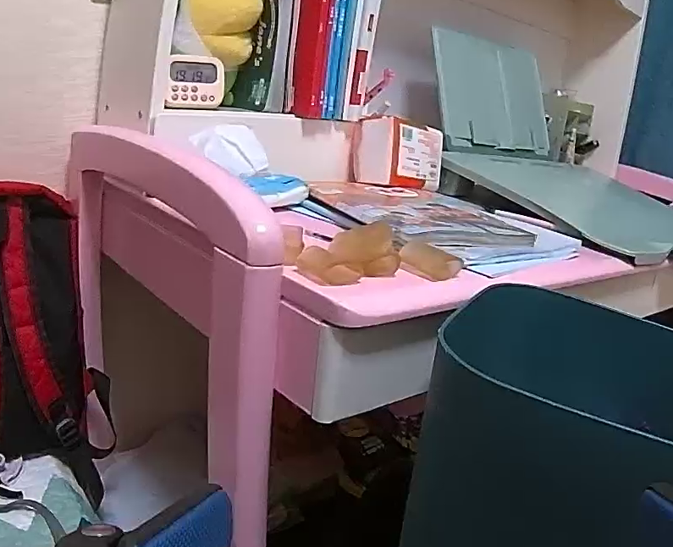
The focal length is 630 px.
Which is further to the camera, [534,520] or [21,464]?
[21,464]

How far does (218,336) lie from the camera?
49.1cm

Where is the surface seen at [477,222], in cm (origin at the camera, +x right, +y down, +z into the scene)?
(14.6, -5.5, 65.4)

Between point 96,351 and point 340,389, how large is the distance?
500mm

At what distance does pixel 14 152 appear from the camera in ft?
2.485

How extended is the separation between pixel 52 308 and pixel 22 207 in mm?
134

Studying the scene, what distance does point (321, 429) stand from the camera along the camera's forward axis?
3.522ft

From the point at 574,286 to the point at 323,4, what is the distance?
0.448m

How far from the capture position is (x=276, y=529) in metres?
0.931

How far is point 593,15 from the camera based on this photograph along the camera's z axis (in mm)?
1331

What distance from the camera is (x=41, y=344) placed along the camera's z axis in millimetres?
741

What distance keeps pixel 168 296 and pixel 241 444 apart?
0.690 feet

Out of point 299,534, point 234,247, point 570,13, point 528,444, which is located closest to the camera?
point 528,444

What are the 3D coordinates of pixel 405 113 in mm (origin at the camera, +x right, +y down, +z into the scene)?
(122, -297, 1148)

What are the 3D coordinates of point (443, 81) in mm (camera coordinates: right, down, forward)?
(168, -319, 1006)

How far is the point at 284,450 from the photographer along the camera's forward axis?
105.3cm

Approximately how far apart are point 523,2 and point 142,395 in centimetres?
108.1

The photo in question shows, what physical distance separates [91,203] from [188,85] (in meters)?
0.203

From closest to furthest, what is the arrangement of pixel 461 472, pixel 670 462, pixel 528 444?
pixel 670 462 < pixel 528 444 < pixel 461 472

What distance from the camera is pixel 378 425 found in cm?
105.9

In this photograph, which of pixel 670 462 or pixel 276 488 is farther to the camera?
pixel 276 488

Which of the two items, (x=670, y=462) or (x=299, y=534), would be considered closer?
(x=670, y=462)

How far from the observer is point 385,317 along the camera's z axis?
0.437 meters
